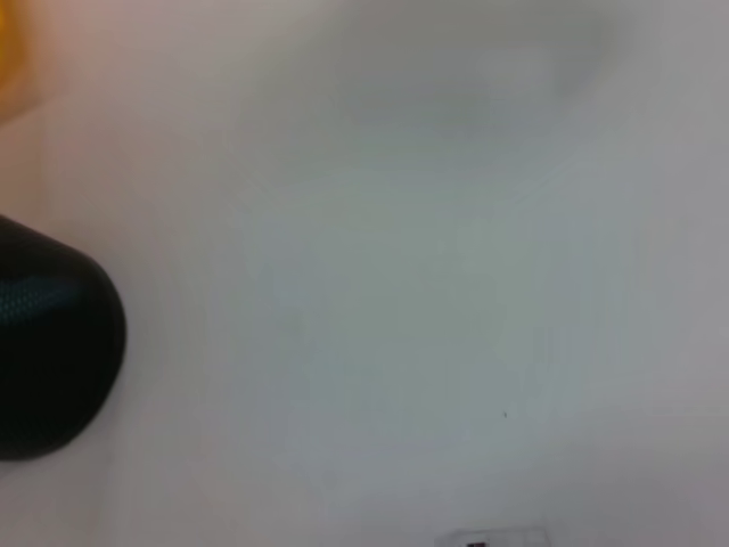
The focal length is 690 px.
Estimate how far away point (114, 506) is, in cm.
22.7
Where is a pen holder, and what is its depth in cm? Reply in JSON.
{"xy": [46, 341], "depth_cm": 20.3}
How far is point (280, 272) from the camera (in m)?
0.233
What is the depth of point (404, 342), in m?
0.217
